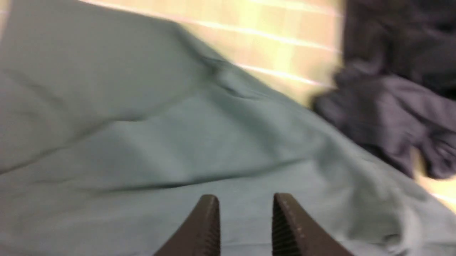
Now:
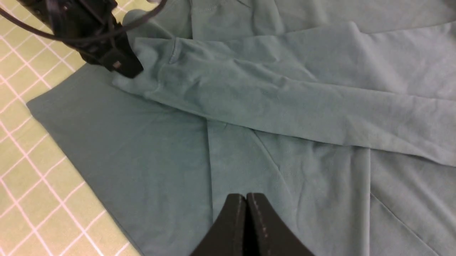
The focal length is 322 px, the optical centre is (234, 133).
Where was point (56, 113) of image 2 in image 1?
out of view
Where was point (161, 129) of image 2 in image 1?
out of view
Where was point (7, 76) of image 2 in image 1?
out of view
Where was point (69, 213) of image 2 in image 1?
out of view
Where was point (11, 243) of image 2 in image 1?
out of view
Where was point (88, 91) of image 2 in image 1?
out of view
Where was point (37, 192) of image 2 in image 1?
out of view
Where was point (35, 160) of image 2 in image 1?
out of view
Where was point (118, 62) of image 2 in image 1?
out of view
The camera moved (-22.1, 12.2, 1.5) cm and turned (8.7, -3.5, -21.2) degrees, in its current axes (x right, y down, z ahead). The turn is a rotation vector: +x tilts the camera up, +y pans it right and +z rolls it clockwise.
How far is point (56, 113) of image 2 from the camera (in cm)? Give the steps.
Same point in image 1: out of view, so can't triangulate
Depth by eye: about 46.5 cm
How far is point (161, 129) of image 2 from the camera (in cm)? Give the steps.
Same point in image 1: out of view, so can't triangulate
Depth by eye: about 41.0 cm
